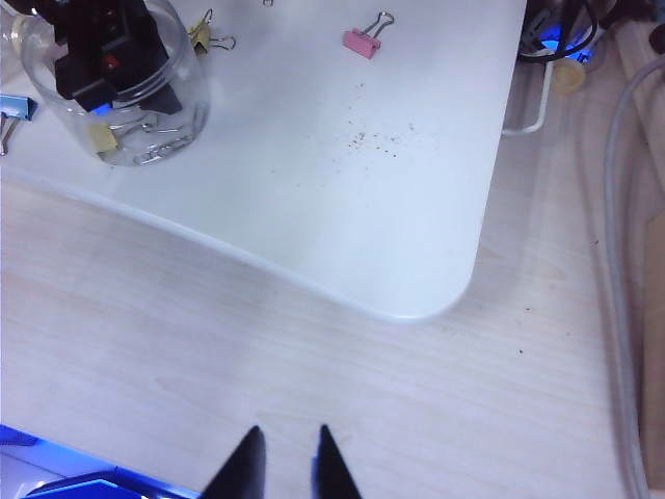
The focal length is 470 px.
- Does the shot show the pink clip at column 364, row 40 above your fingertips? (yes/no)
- Yes.
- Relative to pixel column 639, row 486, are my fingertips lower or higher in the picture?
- In the picture, the fingertips appear higher than pixel column 639, row 486.
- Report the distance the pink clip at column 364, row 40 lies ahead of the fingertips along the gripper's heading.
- 338 mm ahead.
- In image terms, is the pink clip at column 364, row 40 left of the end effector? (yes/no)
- No
